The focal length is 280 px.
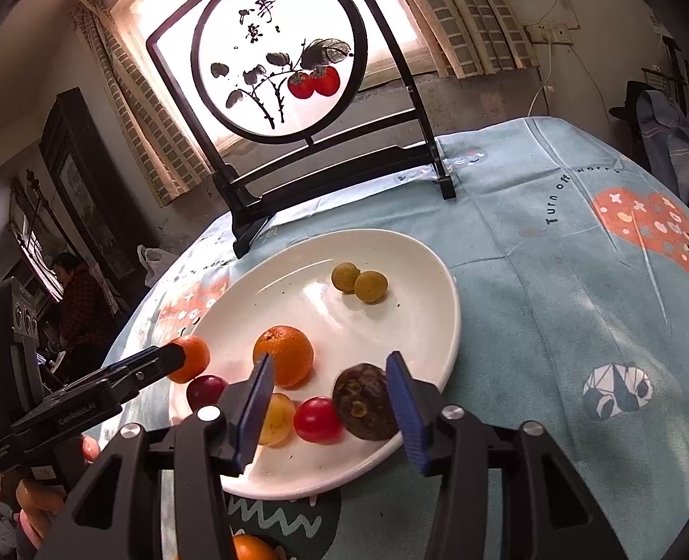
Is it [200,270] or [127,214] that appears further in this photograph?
[127,214]

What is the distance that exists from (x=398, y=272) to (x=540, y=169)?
24.9 centimetres

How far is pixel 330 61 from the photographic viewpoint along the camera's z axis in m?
0.293

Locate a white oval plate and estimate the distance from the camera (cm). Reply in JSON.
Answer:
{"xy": [410, 282], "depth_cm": 22.9}

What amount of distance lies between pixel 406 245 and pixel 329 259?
0.090 m

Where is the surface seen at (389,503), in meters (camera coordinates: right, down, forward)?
(0.026, 0.121, 0.117)

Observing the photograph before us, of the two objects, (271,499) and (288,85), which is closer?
(271,499)

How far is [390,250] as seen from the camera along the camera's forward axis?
10.00 inches

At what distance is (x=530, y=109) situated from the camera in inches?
25.58

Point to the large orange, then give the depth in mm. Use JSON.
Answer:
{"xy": [191, 358], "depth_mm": 193}

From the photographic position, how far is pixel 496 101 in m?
0.743

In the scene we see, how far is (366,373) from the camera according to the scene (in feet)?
0.454

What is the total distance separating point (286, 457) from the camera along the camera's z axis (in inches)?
6.11

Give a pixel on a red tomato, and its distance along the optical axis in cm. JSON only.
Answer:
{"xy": [318, 420], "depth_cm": 14.8}

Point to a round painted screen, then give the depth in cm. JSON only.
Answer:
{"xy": [281, 61], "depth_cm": 30.7}

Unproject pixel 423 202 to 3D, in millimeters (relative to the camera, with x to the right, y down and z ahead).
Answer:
(104, -101, 352)

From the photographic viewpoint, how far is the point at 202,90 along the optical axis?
367 mm

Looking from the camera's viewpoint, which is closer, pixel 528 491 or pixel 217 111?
pixel 528 491

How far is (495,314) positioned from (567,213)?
0.469ft

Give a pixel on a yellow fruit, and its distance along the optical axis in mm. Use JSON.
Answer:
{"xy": [277, 418], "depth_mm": 155}

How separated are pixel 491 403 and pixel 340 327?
135 mm

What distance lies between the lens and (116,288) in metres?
1.498

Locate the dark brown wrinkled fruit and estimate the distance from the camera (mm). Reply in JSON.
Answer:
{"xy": [366, 401], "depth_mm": 130}
